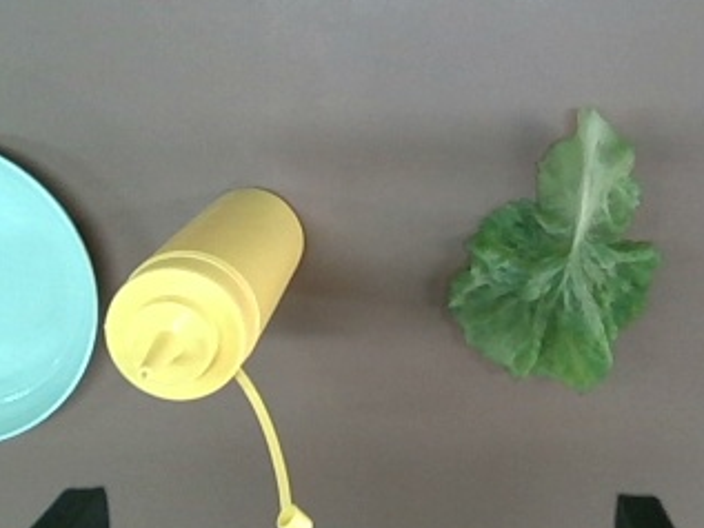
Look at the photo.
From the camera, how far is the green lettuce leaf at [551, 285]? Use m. 0.517 m.
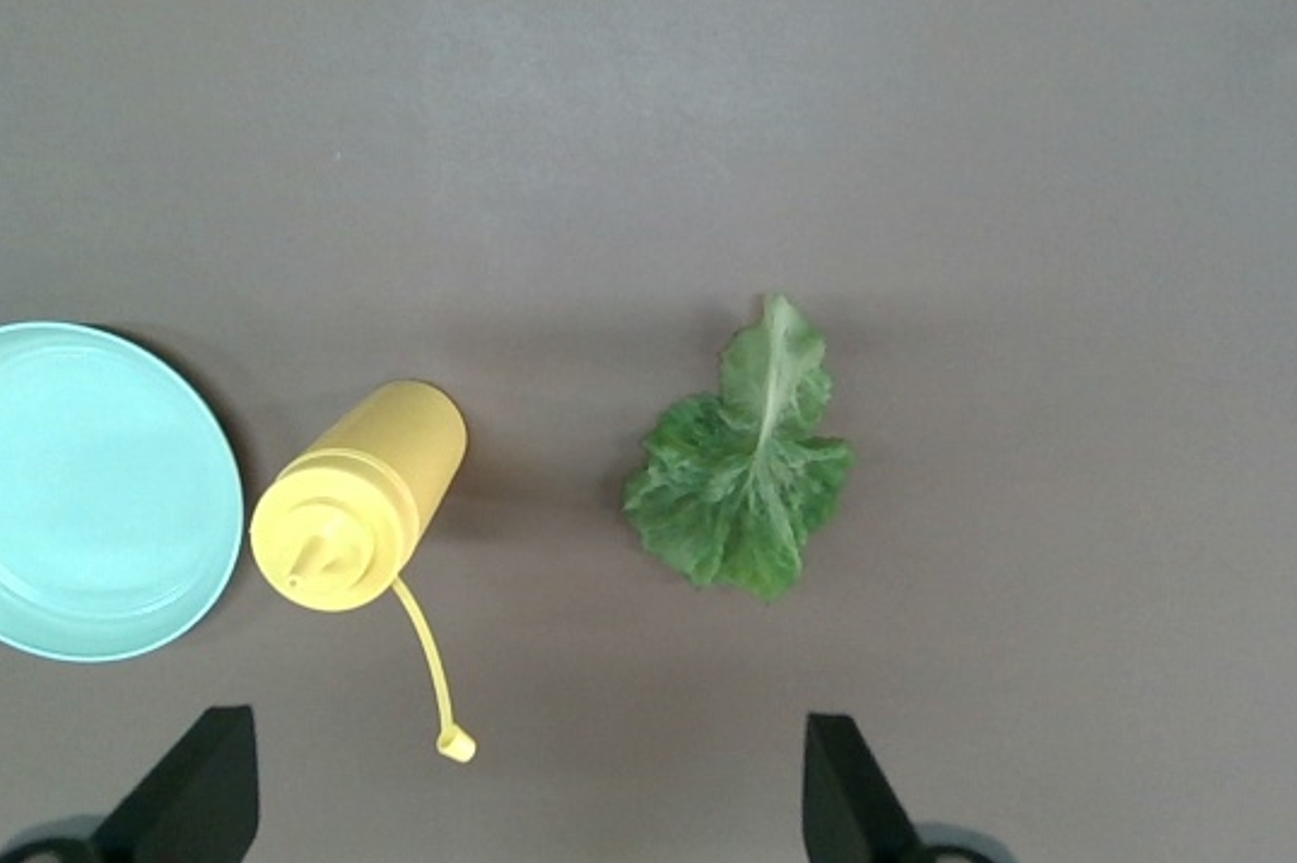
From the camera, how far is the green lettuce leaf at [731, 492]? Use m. 0.518 m.
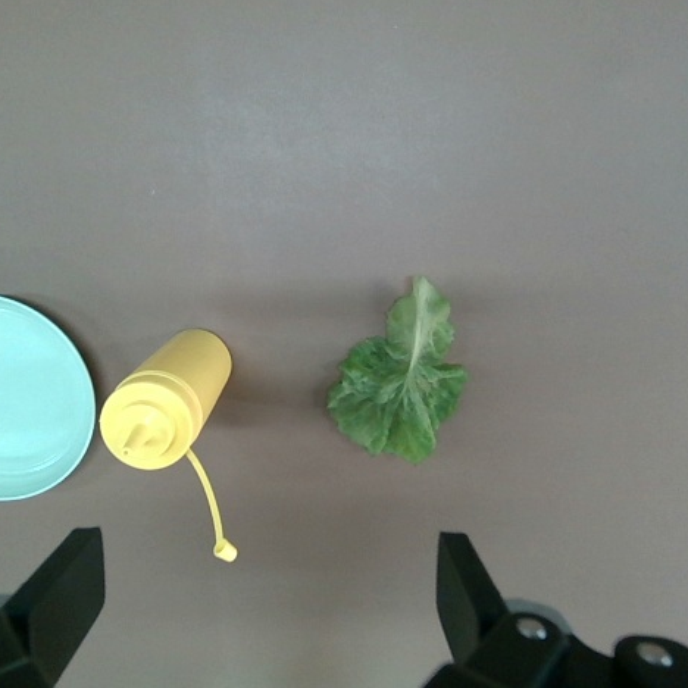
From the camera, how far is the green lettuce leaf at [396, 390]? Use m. 0.515 m.
